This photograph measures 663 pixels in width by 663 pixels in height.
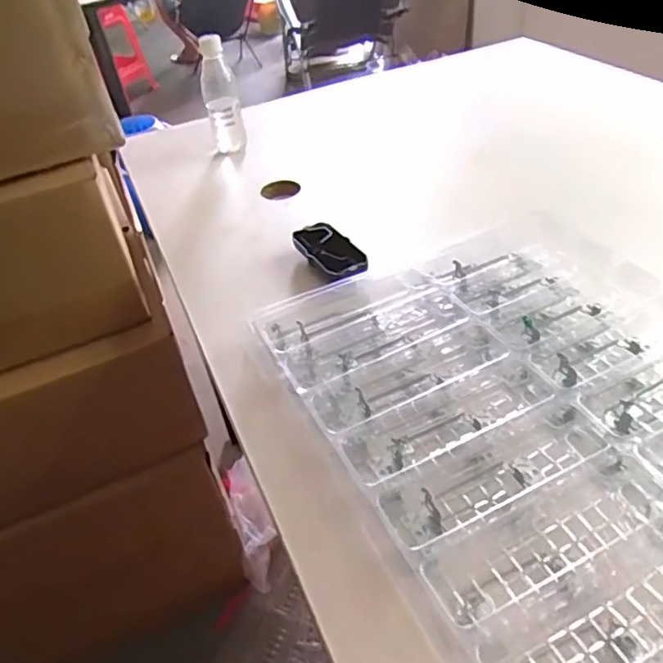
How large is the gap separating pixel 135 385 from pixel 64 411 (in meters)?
0.105

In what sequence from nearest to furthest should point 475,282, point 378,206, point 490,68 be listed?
point 475,282 < point 378,206 < point 490,68

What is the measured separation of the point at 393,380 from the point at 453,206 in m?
0.439

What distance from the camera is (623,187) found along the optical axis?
32.86 inches

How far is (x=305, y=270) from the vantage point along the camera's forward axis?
0.678 metres

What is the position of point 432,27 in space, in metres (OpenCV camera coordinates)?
(0.404, -1.215, 2.319)

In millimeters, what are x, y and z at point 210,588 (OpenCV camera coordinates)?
(-220, 470, 1059)

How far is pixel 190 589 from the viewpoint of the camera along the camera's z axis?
3.486 ft

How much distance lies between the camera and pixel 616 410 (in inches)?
16.96

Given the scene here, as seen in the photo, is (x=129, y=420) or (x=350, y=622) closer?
(x=350, y=622)

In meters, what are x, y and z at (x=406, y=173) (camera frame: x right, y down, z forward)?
(0.116, -0.244, 0.900)

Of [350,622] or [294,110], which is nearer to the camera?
[350,622]

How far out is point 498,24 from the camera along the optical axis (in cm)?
230.7

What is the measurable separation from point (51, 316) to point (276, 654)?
0.669 metres

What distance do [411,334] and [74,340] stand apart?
47.1 centimetres

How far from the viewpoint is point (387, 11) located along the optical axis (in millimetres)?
2258

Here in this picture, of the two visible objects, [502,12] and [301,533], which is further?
[502,12]

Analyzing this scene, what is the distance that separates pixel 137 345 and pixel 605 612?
1.972 ft

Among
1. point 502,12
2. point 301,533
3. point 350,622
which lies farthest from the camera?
point 502,12

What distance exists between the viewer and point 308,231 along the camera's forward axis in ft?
2.267

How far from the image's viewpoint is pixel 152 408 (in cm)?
82.5

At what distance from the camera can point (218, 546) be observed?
101.4 cm

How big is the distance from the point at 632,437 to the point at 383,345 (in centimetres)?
20.5
